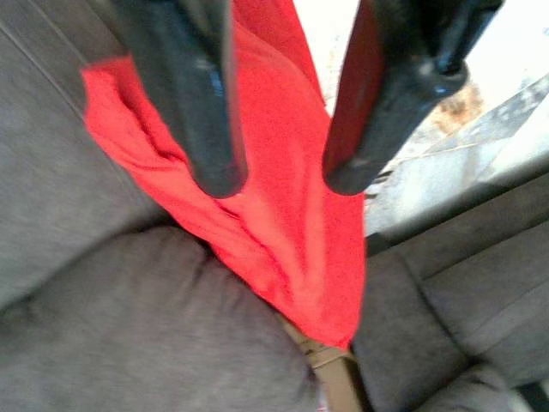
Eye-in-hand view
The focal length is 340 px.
Prompt: Depth reading at the point at [294, 190]? Use cm. Digits only.
Response: 22.1

Prompt: closer one? the point at [521, 302] / the spot located at [283, 233]
Response: spot located at [283, 233]

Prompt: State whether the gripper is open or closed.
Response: The gripper is open.

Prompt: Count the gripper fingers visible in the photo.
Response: There are two gripper fingers.

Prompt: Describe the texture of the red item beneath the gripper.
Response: soft, folded fabric

Prompt: The point at [400, 372] is how far from the camera? Use cm. Digits only.
Response: 79.9

